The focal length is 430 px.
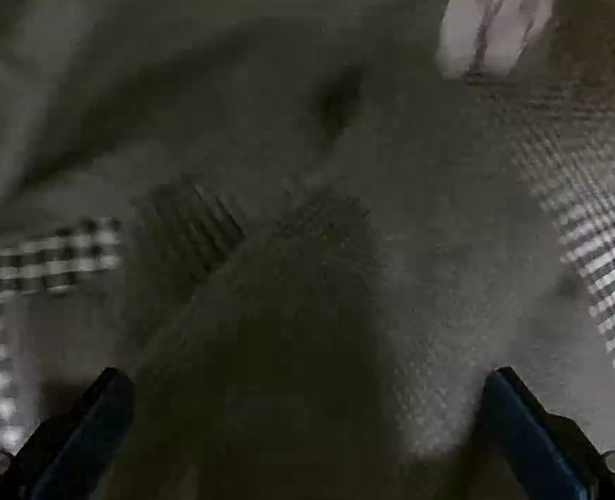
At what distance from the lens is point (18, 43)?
0.17 m

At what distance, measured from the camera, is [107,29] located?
0.629ft

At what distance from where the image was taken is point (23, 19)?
0.560 feet

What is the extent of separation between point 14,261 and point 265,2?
195 mm

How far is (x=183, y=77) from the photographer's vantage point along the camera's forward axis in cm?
21.6

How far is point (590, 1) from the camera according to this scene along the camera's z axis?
56.9cm

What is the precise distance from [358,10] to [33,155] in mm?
209

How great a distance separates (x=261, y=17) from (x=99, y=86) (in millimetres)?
99

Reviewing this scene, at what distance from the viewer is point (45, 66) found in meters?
0.18

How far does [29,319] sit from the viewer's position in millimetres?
158

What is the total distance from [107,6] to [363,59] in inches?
6.10

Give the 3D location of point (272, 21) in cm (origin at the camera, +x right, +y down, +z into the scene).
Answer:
(-2.1, -13.3, 22.6)

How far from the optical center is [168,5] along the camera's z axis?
0.664 ft

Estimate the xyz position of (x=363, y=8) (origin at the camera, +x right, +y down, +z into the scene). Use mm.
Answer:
(35, -155, 243)

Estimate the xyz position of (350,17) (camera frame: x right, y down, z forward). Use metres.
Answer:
(0.027, -0.145, 0.242)

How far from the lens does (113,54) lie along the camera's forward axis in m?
0.20

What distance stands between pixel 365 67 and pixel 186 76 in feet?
0.36

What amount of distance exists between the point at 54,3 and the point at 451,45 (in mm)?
264
